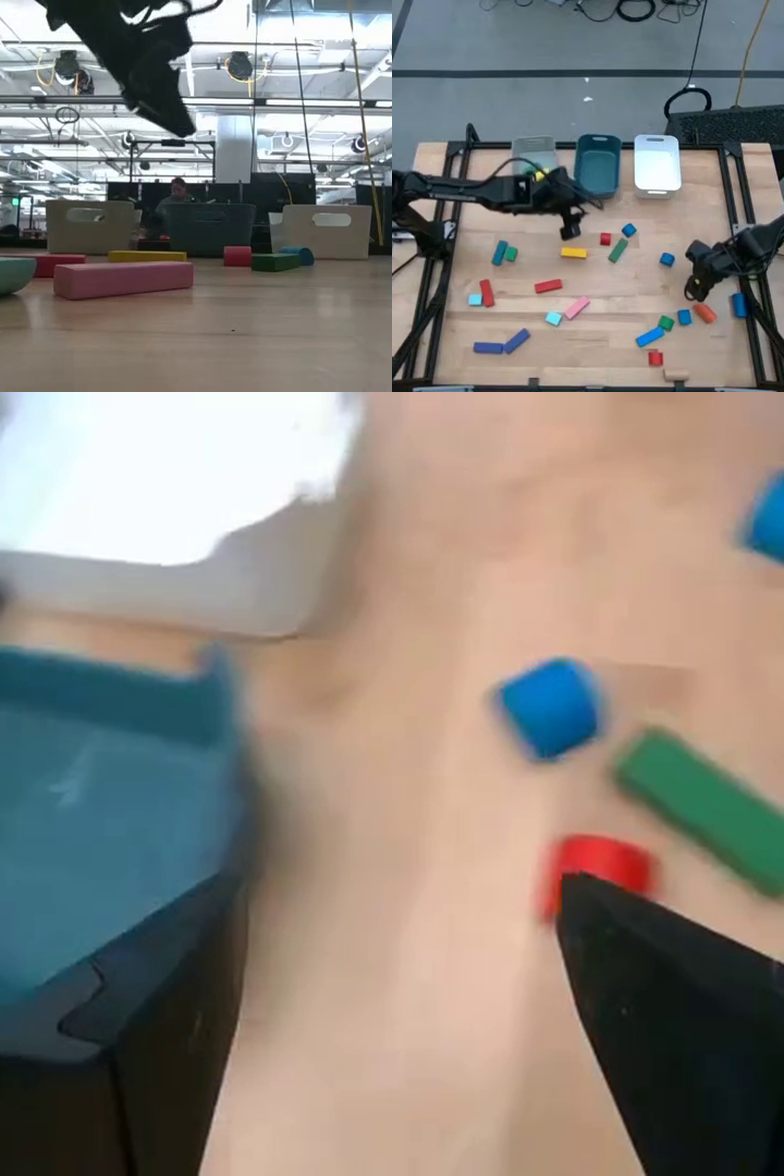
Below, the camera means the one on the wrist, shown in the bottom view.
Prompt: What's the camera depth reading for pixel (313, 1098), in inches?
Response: 9.7 inches.

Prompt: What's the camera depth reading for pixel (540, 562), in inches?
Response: 13.0 inches.

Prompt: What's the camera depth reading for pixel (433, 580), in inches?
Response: 13.2 inches.

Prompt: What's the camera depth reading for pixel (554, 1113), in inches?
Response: 9.3 inches.

